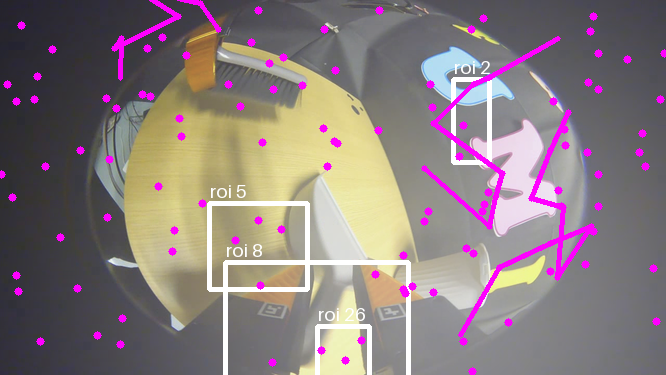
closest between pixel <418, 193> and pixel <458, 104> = pixel <458, 104>
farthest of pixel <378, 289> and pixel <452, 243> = pixel <452, 243>
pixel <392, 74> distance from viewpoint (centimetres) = 53.8
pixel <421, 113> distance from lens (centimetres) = 52.4
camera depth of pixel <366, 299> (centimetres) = 8.0
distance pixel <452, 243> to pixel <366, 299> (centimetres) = 65.7
